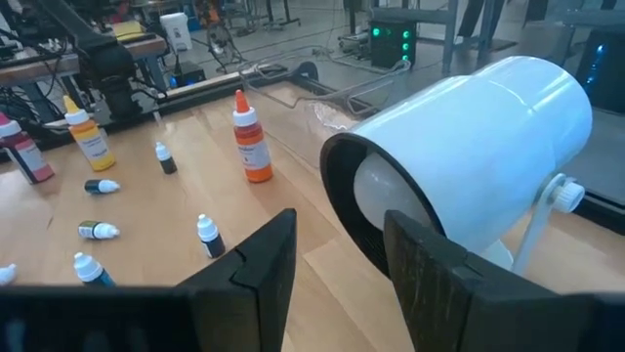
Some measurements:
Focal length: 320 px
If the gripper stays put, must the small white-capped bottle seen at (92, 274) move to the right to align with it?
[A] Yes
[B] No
A
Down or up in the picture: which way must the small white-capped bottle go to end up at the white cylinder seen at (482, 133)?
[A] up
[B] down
A
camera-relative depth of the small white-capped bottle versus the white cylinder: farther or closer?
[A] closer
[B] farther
B
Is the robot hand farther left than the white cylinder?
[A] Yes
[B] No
A
